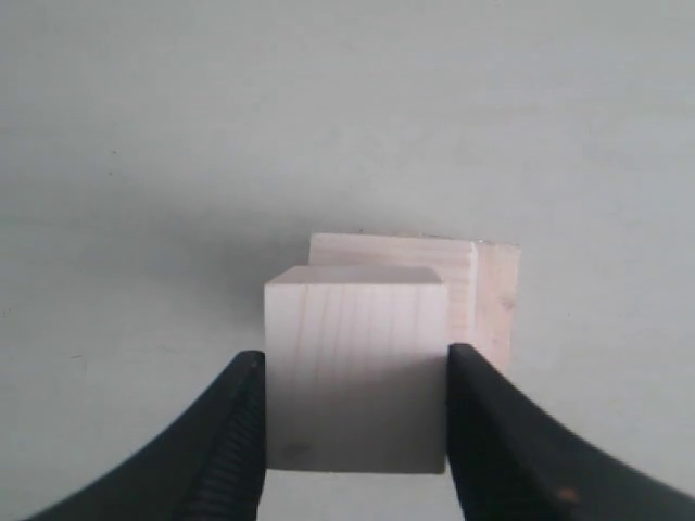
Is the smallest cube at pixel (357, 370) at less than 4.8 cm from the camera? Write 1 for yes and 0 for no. 0
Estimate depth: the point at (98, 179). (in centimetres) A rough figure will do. 40 cm.
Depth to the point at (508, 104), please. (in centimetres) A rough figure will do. 34 cm.
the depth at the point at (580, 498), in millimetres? 63 mm.
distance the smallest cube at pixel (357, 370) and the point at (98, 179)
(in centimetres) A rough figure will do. 36 cm.
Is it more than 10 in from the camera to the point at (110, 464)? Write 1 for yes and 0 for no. 1
